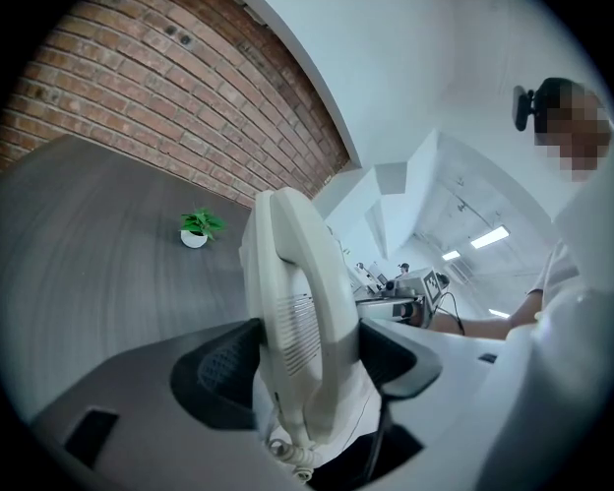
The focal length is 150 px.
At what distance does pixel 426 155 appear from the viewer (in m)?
0.842

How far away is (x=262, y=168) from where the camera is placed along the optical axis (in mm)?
677

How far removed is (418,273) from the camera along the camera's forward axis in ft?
0.807

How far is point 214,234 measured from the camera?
40.3cm

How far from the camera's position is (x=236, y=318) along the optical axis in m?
0.259

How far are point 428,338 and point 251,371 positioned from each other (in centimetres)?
11.8

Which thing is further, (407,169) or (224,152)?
(407,169)

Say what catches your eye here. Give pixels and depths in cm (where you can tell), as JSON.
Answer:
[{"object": "plant", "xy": [197, 229], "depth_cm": 27.2}, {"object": "handset", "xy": [334, 334], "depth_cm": 8.4}, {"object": "brick wall", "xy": [141, 84]}]

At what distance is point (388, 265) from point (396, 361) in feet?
17.807

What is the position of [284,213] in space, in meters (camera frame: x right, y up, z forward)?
(-0.016, 0.024, 0.105)

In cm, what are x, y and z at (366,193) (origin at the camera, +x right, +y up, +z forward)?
(44.0, 38.9, 102.4)

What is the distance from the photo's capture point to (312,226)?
10.2 centimetres

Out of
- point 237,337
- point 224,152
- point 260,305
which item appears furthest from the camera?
point 224,152

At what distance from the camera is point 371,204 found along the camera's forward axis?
1.177 metres

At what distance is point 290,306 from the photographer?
10.4 centimetres

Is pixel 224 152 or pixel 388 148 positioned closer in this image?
pixel 224 152

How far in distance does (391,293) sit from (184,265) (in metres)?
0.426

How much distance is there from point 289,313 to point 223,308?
0.226 metres
